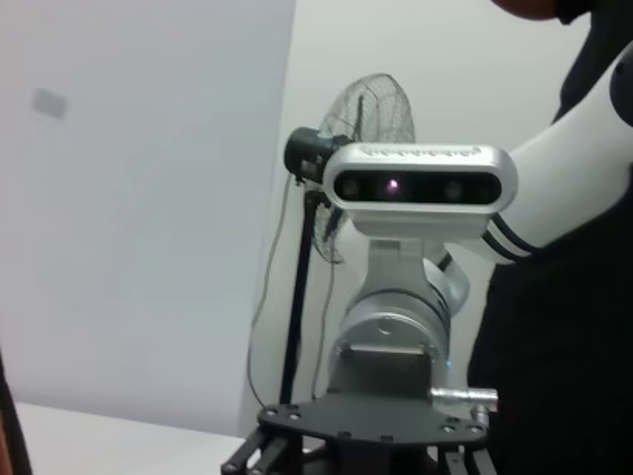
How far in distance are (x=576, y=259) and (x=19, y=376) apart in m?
0.52

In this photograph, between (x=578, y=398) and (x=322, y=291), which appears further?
(x=322, y=291)

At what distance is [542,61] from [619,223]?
1.19 meters

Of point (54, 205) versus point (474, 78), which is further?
point (474, 78)

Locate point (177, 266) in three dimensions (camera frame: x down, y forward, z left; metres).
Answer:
(0.026, 0.823, 0.122)

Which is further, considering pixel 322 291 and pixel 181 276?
pixel 322 291

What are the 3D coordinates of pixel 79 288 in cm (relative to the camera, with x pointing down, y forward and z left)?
(4.5, 82.4, 20.9)

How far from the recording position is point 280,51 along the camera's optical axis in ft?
2.62

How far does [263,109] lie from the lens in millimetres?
806

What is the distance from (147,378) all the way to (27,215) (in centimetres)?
17.9

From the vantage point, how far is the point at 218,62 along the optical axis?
80.0 centimetres

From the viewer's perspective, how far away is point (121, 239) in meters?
0.82

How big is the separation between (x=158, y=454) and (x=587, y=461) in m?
0.39

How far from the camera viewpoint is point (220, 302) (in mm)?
829

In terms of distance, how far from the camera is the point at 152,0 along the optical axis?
79.1 centimetres

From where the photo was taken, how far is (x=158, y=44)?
2.614 ft

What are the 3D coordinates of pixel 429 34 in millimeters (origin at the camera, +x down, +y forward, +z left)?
(-418, 1954, -232)

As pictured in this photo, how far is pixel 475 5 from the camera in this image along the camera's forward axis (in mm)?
1958

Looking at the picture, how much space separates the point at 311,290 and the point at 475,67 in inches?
22.92

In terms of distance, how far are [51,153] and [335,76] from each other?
48.34 inches

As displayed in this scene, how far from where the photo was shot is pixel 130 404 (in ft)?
2.75
